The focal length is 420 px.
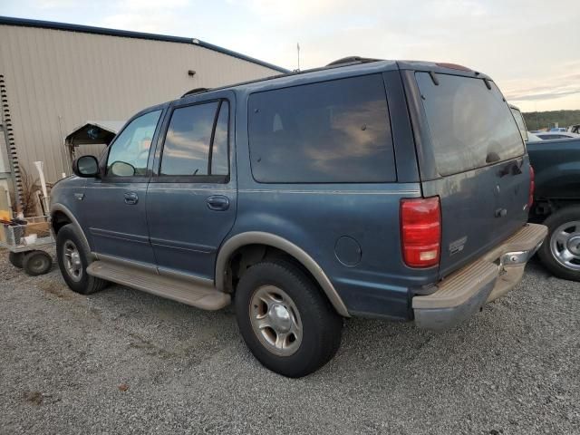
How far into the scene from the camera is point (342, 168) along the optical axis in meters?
2.46

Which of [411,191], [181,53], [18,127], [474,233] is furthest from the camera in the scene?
[181,53]

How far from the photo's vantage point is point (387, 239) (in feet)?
7.52

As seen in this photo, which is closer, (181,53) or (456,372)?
(456,372)

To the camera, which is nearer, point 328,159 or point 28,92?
point 328,159

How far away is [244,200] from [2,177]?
9.68 meters

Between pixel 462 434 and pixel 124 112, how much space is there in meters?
13.5

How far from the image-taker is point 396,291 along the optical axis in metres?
2.33

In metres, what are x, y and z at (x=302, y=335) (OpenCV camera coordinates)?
(0.08, 0.78, 2.74)

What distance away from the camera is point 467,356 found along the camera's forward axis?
308cm

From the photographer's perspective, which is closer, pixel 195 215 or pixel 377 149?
pixel 377 149

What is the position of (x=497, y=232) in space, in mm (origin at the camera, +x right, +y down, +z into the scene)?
(1462, 106, 2939)

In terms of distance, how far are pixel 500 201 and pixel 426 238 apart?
1039 mm

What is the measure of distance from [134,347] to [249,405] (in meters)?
1.35

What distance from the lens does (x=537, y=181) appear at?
178 inches

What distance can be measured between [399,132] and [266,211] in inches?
39.6

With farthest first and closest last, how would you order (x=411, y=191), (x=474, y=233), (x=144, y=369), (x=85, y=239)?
(x=85, y=239)
(x=144, y=369)
(x=474, y=233)
(x=411, y=191)

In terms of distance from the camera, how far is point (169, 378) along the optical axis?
3.01 metres

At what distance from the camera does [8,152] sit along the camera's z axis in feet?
32.5

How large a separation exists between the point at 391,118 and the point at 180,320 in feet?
9.21

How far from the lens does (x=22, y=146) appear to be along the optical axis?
1121 centimetres

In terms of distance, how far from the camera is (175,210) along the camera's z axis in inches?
133

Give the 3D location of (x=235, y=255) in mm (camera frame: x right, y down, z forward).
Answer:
(-417, 286, 3166)
